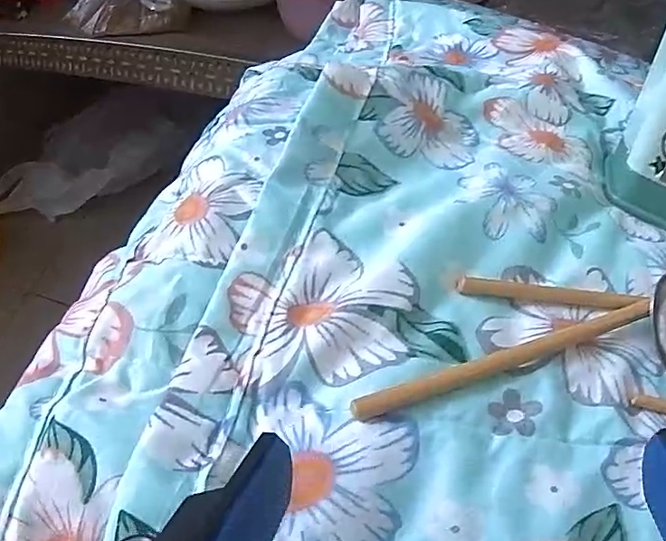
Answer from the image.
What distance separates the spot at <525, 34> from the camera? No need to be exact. About 36 cm.
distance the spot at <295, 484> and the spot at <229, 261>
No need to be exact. About 9 cm.
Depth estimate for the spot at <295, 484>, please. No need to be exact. About 15 cm.
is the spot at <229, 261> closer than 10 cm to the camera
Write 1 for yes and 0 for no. 0
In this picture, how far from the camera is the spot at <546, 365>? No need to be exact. About 18 cm.
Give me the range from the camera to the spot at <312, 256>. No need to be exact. About 21 cm.
